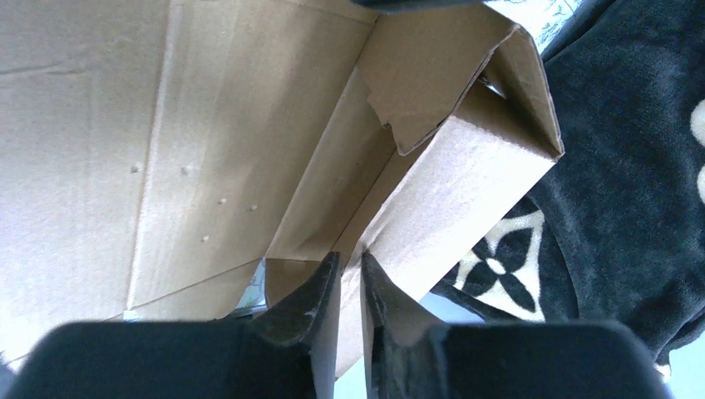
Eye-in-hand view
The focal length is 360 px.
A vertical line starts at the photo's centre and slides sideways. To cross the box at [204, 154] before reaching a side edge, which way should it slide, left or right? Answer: Left
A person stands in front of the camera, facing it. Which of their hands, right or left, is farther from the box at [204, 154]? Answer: Left
